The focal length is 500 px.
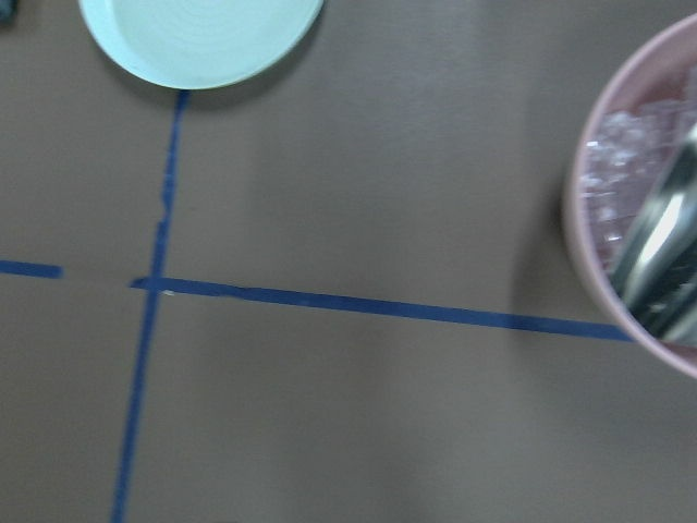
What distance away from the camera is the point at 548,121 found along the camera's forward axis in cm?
36.1

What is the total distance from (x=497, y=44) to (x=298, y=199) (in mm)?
181

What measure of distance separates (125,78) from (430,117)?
22.4 cm

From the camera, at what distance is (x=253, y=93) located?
14.41 inches

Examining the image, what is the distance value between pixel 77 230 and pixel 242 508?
236mm

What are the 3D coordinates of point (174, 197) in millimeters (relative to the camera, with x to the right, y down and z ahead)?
(-127, -45, 367)

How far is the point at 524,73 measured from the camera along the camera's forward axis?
361 millimetres

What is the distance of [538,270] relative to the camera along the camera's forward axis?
36.1 centimetres

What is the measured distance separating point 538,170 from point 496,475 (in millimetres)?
222

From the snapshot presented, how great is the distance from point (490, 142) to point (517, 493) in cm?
25.4

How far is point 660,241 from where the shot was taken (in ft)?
1.010

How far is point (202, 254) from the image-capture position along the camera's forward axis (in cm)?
36.7

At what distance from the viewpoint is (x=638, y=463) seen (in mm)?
363

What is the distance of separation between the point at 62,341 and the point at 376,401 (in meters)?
0.233

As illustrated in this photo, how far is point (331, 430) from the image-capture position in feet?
1.203

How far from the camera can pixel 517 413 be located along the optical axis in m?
0.364

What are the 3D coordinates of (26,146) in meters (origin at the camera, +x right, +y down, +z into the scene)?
(-0.237, -0.083, 0.368)

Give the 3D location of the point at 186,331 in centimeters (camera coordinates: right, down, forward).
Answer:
(-11.9, 5.2, 36.7)
